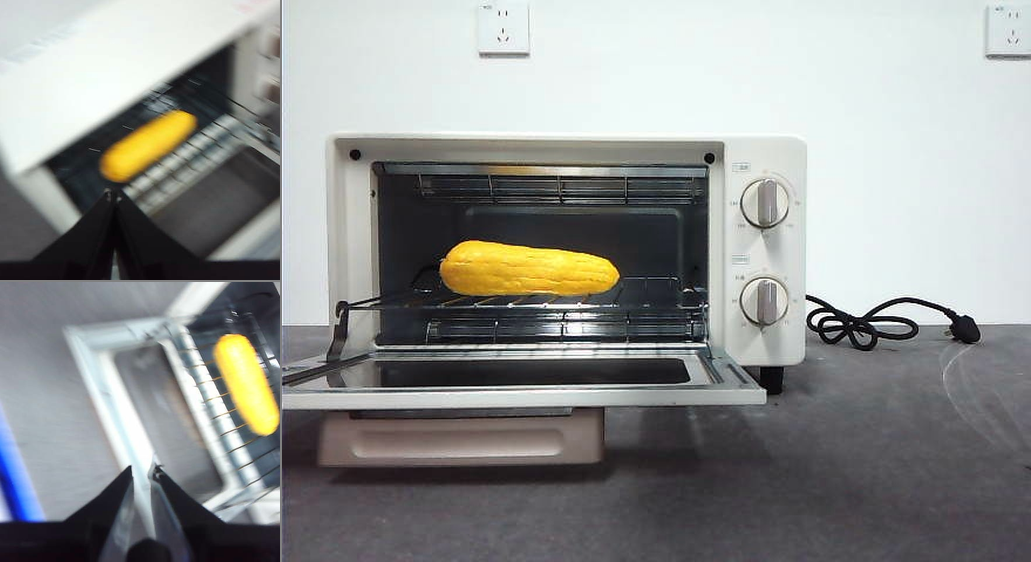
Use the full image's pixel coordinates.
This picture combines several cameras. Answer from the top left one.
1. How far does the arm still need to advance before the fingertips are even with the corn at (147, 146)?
Roughly 255 millimetres ahead of the tips.
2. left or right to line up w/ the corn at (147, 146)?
Right!
